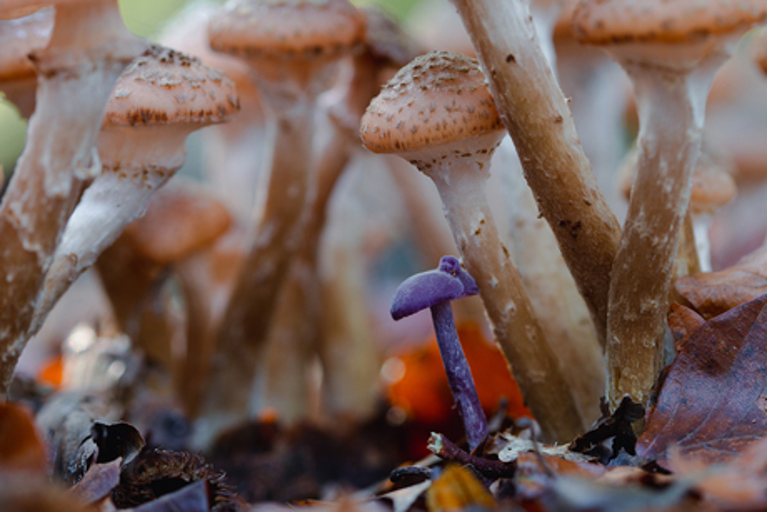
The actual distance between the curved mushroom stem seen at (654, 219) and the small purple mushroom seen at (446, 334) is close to 0.05 m.
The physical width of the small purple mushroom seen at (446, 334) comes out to 0.02 m.
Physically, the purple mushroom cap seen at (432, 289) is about 0.02 m in length.
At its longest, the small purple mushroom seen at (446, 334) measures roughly 0.04 m.
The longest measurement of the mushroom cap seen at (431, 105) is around 0.03 m.
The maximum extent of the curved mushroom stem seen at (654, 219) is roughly 0.07 m.
